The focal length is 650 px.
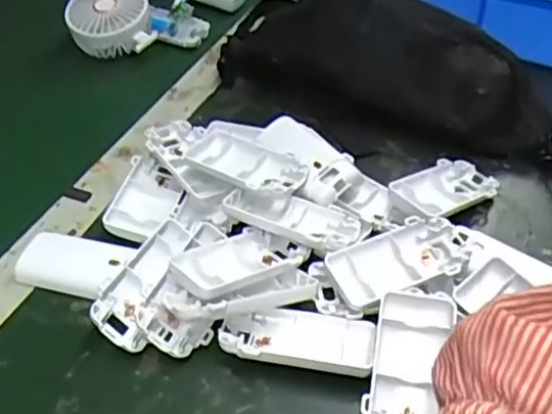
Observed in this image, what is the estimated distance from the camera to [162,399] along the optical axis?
1.251 feet

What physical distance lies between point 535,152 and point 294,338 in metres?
0.280

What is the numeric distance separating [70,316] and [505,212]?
1.092 feet

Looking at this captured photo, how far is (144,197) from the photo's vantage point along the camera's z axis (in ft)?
1.655

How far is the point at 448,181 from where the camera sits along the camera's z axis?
20.67 inches

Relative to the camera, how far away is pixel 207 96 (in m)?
0.644

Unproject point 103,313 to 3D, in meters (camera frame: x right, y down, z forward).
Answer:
(-0.106, 0.065, 0.398)

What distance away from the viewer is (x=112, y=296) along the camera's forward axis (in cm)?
41.9

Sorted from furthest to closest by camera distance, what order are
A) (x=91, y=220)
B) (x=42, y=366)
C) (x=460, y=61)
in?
(x=460, y=61)
(x=91, y=220)
(x=42, y=366)

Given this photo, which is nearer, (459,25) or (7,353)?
(7,353)

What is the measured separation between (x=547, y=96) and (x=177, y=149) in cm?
35.1

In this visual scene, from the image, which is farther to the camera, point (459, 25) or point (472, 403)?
point (459, 25)

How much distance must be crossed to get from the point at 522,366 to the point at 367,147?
36.0cm

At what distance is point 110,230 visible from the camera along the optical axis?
47.3 centimetres

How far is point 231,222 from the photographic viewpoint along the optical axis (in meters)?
0.469

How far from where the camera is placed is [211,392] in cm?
38.8

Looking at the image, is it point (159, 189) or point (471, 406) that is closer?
point (471, 406)

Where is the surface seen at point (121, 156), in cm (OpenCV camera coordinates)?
(-13.1, -4.2, 54.7)

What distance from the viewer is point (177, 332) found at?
16.03 inches

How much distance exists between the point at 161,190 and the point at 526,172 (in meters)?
0.307

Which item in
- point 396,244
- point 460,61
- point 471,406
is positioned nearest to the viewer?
point 471,406

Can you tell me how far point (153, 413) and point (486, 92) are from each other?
37.3 centimetres

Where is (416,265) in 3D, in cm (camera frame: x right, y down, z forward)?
(9.4, 3.9, 43.5)
